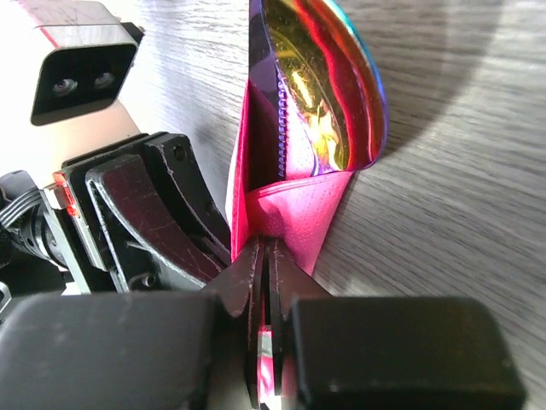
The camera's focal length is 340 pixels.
The spot at x=214, y=273 appears at a camera distance of 6.1 inches.
The camera's distance to the spot at x=340, y=180 comes out to 4.0 inches.
Of the two, the spot at x=288, y=61 and the spot at x=296, y=317, the one nearest the camera is the spot at x=296, y=317.
The nearer to the camera, of the spot at x=277, y=270 and the spot at x=273, y=210, is the spot at x=277, y=270.
The spot at x=458, y=132 appears at a camera distance of 2.7 inches.
